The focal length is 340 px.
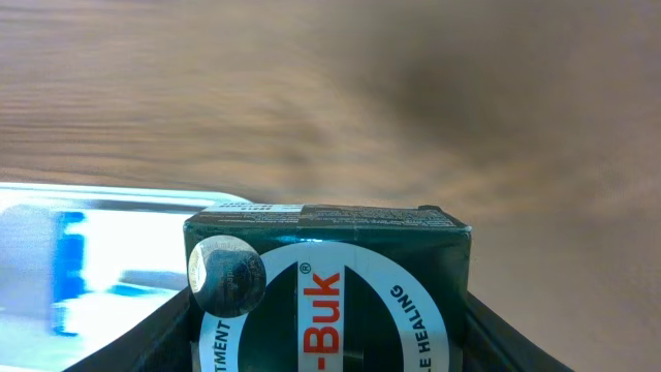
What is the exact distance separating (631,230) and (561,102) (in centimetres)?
10.7

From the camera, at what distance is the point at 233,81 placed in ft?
0.958

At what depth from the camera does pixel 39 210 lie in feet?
1.012

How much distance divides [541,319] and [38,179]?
44.8 centimetres

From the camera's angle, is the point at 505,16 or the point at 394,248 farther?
the point at 505,16

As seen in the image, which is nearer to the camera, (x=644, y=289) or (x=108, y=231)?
(x=644, y=289)

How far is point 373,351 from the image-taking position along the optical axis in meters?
0.073

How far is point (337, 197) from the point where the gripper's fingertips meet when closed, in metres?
0.181

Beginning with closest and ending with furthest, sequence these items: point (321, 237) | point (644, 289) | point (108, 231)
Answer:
point (321, 237)
point (644, 289)
point (108, 231)

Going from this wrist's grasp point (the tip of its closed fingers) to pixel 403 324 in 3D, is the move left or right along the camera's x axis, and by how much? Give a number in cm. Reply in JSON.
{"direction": "right", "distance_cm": 1.7}

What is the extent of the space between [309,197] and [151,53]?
19.8 cm

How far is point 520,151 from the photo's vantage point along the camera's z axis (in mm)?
258

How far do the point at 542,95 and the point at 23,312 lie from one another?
485 mm

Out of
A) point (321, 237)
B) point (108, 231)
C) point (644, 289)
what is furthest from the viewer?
point (108, 231)

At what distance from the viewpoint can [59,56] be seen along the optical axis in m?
0.317

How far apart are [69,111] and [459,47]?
0.353 metres

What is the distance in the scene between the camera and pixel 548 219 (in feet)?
0.826

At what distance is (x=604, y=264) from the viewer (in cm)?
24.5

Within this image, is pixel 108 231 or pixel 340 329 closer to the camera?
pixel 340 329

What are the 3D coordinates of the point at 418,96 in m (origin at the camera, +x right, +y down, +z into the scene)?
(0.074, -0.071, 0.270)

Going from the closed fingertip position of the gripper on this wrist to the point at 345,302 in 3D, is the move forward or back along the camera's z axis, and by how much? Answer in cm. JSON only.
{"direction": "back", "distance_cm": 2.3}

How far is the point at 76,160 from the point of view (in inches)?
12.09

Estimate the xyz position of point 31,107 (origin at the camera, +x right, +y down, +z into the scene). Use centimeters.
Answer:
(-28.3, -7.3, 31.7)

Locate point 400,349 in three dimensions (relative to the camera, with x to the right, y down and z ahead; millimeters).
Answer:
(16, 36, 73)

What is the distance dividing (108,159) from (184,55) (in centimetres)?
11.7

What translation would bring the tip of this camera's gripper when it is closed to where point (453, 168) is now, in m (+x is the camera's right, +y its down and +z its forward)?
(0.100, -0.047, 0.169)

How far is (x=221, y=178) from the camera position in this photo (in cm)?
28.8
